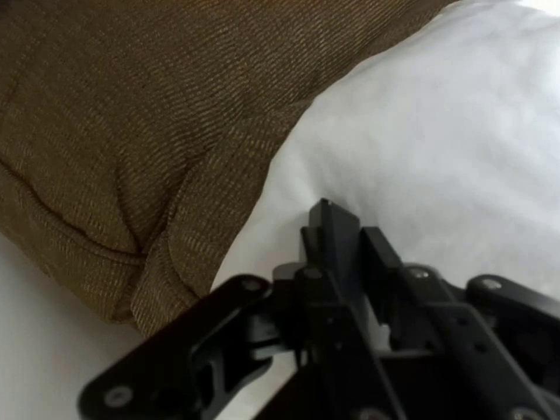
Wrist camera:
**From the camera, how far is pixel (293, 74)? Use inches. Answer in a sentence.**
From the lens, pixel (293, 74) is about 13.1 in away.

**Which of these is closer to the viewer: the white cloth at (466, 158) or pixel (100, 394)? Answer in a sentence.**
When the white cloth at (466, 158) and pixel (100, 394) are compared by distance to the camera, the closer is pixel (100, 394).

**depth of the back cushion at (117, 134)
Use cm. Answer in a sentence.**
The back cushion at (117, 134) lies at roughly 27.5 cm from the camera.

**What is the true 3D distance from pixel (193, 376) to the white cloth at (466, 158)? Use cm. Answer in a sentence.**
From pixel (193, 376) to the white cloth at (466, 158) it is 14.0 cm.

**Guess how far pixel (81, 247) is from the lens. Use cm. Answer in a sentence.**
Relative to the camera, pixel (81, 247) sits at a depth of 29.6 cm.

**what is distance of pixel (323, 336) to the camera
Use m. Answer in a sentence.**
The range from the camera to pixel (323, 336) is 0.093 m.

